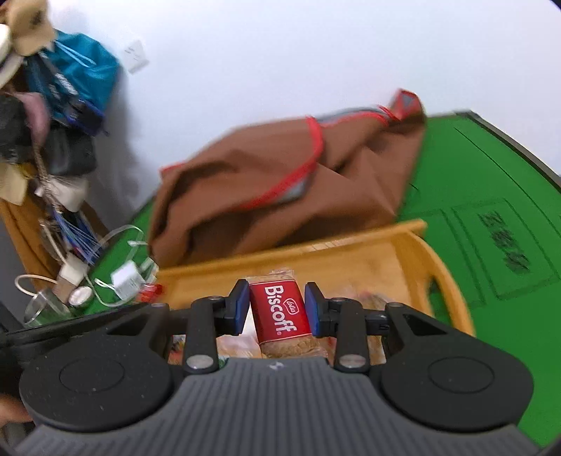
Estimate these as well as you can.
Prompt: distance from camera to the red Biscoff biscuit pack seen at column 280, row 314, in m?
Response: 0.13 meters

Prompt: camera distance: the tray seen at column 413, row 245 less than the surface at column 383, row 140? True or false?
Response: true

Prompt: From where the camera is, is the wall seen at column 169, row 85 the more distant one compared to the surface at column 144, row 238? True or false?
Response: true

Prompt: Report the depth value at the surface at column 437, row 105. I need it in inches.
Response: 22 inches

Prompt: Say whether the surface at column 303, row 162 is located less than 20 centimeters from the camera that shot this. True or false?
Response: false

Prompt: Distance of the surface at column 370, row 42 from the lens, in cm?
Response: 52 centimeters

